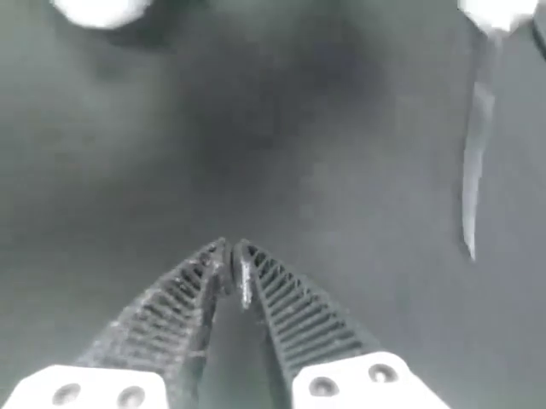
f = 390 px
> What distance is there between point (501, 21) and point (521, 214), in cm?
My estimate is 11 cm.
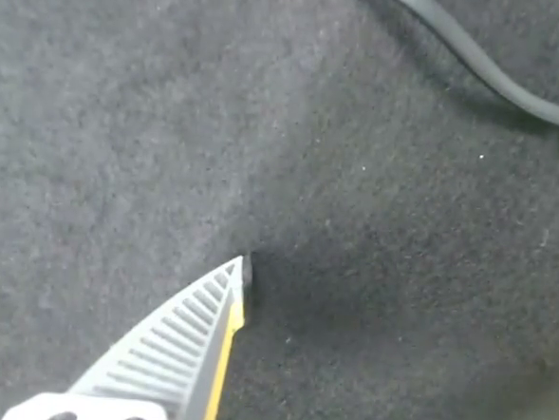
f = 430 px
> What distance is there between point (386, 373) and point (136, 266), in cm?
My estimate is 10 cm.
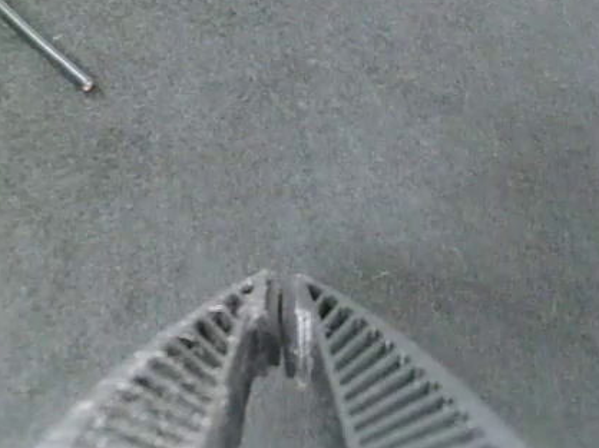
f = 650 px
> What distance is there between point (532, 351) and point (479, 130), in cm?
My estimate is 7 cm.
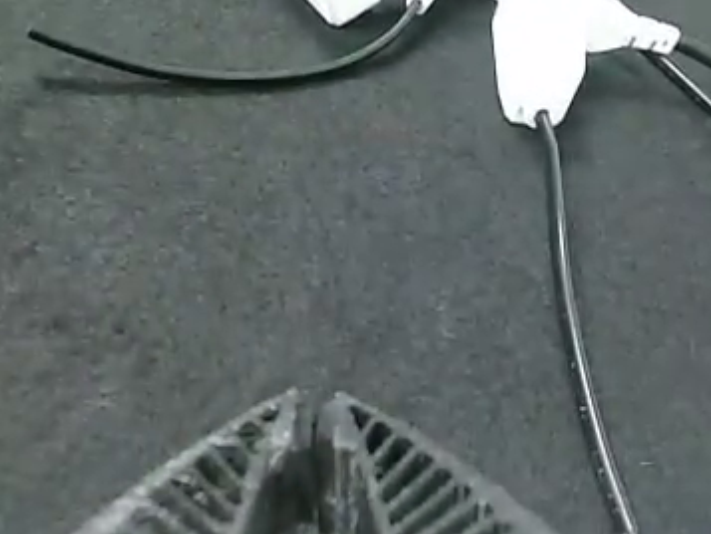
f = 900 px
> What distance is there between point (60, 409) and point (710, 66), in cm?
My estimate is 23 cm.
